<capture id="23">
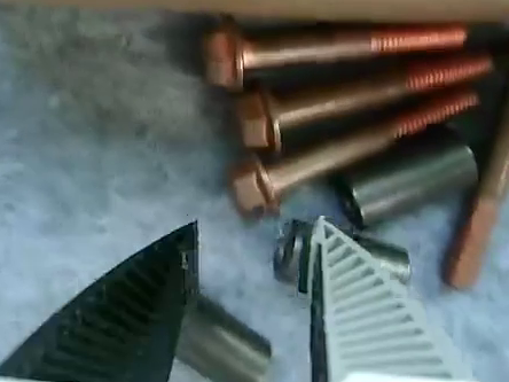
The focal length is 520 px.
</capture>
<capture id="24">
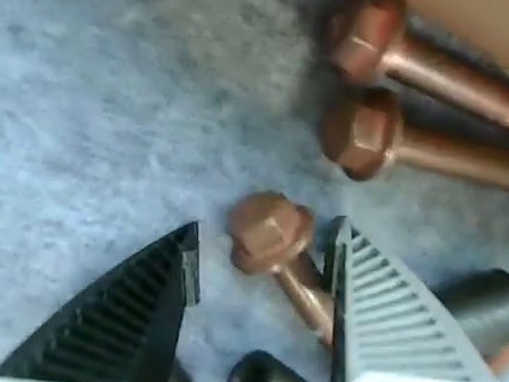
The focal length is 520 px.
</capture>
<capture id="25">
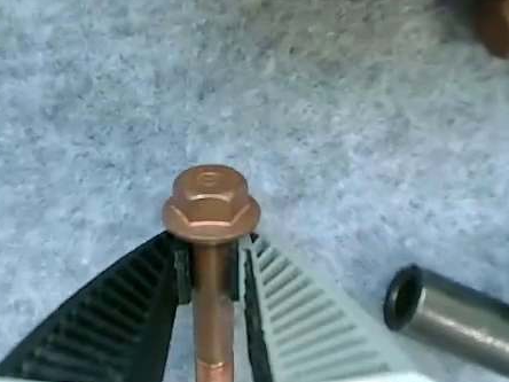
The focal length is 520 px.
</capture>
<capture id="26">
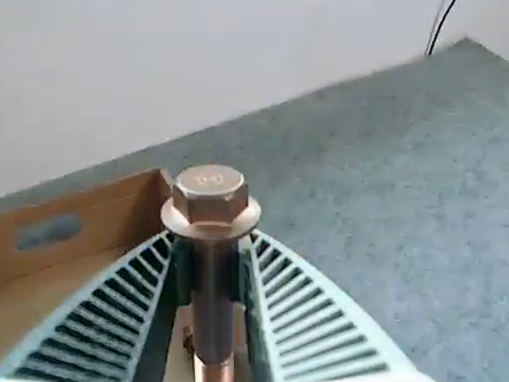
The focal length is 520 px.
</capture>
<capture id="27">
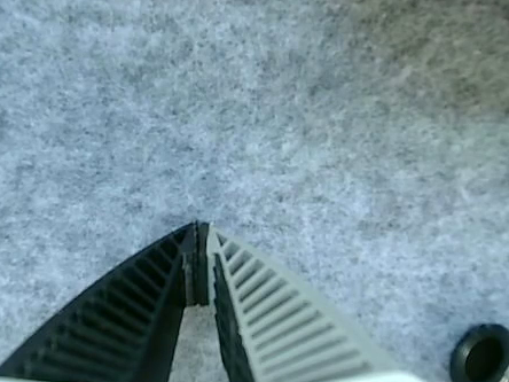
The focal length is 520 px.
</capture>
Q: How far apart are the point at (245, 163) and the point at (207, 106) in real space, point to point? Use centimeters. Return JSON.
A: {"answer_cm": 1.4}
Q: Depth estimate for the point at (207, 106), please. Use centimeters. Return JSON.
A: {"answer_cm": 9.9}
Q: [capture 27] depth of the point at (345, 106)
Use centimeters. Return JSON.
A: {"answer_cm": 10.1}
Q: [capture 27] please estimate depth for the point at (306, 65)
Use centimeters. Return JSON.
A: {"answer_cm": 9.8}
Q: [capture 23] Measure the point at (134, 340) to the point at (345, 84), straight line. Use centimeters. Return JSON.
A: {"answer_cm": 7.9}
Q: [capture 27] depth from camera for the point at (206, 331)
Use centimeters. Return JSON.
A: {"answer_cm": 12.0}
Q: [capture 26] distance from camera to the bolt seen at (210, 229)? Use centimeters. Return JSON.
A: {"answer_cm": 10.7}
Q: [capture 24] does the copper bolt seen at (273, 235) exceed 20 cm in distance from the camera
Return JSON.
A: {"answer": false}
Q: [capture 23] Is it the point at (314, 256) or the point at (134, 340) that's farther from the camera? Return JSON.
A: {"answer": "point at (314, 256)"}
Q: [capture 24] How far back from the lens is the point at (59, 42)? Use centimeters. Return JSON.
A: {"answer_cm": 9.3}
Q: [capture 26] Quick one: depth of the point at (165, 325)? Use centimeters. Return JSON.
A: {"answer_cm": 10.4}
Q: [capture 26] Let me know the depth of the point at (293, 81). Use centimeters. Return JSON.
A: {"answer_cm": 58.0}
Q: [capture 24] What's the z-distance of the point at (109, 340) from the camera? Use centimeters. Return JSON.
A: {"answer_cm": 8.8}
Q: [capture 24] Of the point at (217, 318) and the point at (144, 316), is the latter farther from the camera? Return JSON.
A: {"answer": false}
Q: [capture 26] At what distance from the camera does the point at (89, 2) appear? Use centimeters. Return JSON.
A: {"answer_cm": 38.8}
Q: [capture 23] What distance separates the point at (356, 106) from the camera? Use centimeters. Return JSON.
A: {"answer_cm": 13.1}
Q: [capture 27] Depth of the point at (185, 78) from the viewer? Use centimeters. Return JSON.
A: {"answer_cm": 9.7}
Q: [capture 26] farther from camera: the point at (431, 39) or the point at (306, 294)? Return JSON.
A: {"answer": "point at (431, 39)"}
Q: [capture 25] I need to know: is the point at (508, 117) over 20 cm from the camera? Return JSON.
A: {"answer": false}
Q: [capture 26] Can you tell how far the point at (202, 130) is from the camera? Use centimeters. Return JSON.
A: {"answer_cm": 50.9}
